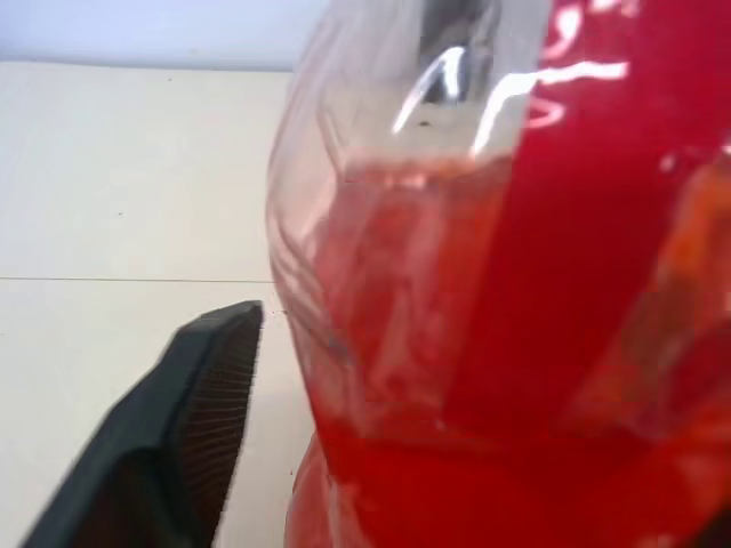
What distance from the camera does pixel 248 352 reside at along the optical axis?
0.286 feet

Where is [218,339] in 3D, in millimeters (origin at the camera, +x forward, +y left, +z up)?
(74, 24, -10)

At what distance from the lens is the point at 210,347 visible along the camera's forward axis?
72 millimetres

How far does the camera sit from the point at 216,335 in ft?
0.244

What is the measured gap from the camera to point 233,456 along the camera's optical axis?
77 millimetres

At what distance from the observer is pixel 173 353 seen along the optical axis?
0.230 ft

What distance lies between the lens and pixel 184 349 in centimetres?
7.1

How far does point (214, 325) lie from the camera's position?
0.077 meters

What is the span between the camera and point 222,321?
7.9cm

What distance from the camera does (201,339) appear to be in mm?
73
